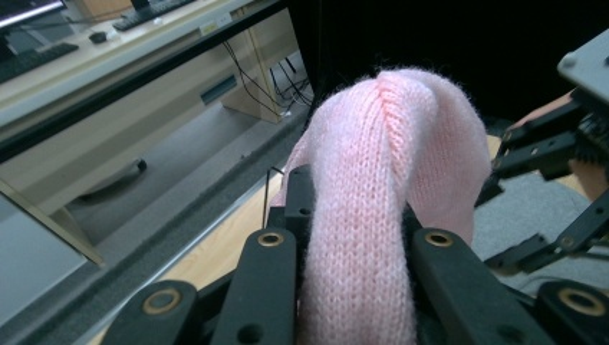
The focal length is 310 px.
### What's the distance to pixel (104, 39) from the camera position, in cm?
124.6 cm

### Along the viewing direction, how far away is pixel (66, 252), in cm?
123.8 cm

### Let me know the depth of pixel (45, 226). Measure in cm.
116.2 cm

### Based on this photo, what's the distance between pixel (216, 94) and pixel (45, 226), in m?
0.881 m

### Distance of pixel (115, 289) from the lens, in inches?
49.1 in

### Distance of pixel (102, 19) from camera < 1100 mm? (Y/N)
N

